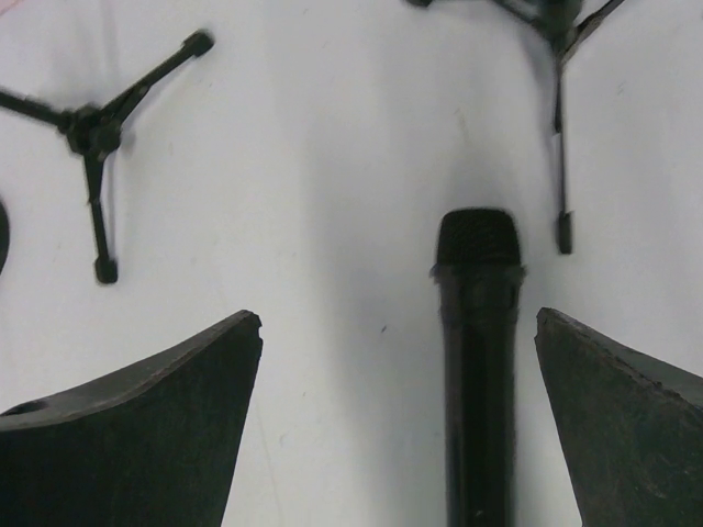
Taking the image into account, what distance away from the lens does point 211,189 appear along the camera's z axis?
0.370 meters

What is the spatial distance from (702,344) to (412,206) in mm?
171

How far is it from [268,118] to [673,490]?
1.096 ft

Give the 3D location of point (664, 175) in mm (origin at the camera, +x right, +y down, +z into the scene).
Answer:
(160, -45, 226)

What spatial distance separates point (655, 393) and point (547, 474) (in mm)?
190

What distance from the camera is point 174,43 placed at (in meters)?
0.408

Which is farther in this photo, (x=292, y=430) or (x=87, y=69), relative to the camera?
(x=87, y=69)

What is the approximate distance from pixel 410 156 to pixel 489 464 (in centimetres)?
18.3

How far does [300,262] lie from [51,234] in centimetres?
27.1

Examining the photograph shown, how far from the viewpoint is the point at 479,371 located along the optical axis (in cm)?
22.6

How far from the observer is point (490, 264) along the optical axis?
0.729 ft

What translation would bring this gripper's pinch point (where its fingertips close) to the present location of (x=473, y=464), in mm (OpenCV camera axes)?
(45, 81, 76)

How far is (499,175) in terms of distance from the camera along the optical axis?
0.875 ft

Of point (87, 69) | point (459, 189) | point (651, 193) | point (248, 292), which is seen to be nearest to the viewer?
point (651, 193)

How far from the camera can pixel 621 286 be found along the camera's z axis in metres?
0.230

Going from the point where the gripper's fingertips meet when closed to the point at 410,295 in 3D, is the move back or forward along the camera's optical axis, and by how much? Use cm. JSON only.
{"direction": "forward", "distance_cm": 13.6}

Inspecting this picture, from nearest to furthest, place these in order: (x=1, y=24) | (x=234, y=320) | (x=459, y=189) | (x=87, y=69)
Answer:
1. (x=234, y=320)
2. (x=459, y=189)
3. (x=87, y=69)
4. (x=1, y=24)

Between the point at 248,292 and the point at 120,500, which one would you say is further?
the point at 248,292

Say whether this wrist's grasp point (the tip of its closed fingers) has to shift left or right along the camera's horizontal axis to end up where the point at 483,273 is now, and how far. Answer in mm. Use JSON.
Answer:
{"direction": "right", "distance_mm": 49}

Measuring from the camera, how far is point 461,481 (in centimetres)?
22.9

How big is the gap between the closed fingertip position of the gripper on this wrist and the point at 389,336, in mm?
142

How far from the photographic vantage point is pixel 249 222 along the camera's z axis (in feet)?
1.144

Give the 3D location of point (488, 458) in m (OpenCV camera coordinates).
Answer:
(0.066, 0.094, 0.222)

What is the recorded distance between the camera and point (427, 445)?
0.884 ft

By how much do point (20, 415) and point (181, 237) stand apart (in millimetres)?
317

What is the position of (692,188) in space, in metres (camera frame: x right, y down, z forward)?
(0.171, -0.038, 0.219)

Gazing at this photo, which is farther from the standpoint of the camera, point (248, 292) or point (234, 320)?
point (248, 292)
